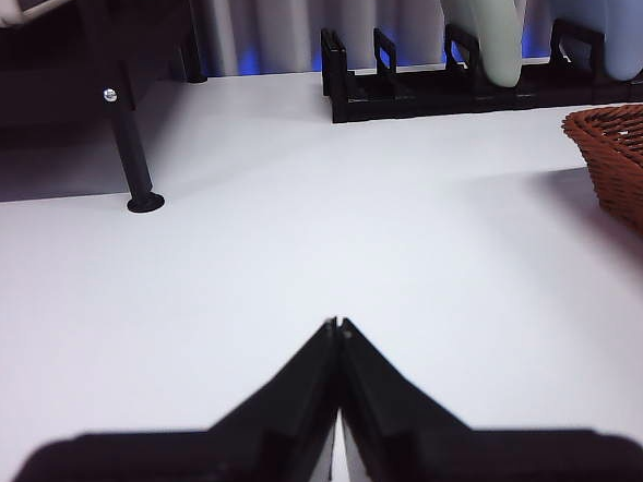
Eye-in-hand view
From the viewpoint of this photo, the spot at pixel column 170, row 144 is 52 cm away.
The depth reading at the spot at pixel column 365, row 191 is 42 cm.
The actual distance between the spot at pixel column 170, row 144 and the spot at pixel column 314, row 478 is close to 48 cm.
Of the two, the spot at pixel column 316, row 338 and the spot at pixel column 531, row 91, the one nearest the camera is the spot at pixel column 316, row 338.
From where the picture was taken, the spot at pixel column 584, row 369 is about 25 cm away.
